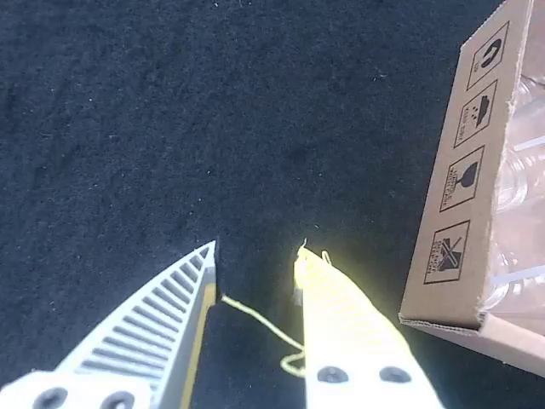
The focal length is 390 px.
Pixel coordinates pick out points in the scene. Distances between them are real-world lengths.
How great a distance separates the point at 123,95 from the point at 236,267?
0.090 m

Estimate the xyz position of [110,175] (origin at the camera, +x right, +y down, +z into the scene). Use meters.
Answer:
(-0.062, -0.010, 0.159)

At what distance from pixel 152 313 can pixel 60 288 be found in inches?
2.73

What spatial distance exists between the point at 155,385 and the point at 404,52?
190 mm

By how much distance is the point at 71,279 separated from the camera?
14.7 centimetres

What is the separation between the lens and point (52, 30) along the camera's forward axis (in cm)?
17.3

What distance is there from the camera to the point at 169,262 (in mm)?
153

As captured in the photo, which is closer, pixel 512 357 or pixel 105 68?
pixel 512 357

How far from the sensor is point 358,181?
0.175m

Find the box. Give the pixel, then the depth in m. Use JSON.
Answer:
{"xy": [464, 188], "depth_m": 0.150}

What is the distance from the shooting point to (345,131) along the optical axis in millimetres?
181

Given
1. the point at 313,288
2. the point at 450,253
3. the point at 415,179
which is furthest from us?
the point at 415,179

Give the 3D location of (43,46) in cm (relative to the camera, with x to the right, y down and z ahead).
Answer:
(-9.6, -6.7, 17.1)

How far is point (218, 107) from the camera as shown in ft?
0.573

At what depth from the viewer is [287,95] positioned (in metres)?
0.182

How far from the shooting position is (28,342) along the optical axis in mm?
139

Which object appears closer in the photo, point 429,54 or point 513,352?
point 513,352

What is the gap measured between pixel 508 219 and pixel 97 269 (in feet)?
0.596
